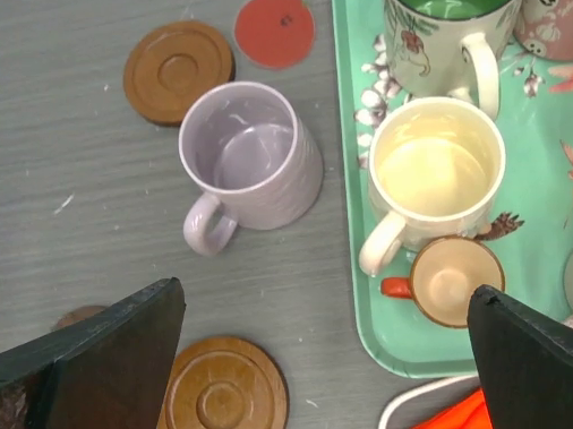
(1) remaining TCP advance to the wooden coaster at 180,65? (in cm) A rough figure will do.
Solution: Approx. 35 cm.
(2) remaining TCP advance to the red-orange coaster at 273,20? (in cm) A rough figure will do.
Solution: Approx. 39 cm.
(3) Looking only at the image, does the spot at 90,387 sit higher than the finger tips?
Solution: No.
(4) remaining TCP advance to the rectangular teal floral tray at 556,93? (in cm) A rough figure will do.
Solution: Approx. 28 cm.
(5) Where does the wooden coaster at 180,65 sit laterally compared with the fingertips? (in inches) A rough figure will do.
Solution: About 6 in left, I think.
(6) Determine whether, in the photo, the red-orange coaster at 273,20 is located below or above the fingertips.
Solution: In the photo, the red-orange coaster at 273,20 is above the fingertips.
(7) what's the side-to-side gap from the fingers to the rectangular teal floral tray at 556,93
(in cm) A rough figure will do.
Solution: Estimate: 20 cm right.
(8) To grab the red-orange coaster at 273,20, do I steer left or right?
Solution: For the red-orange coaster at 273,20, it's left.
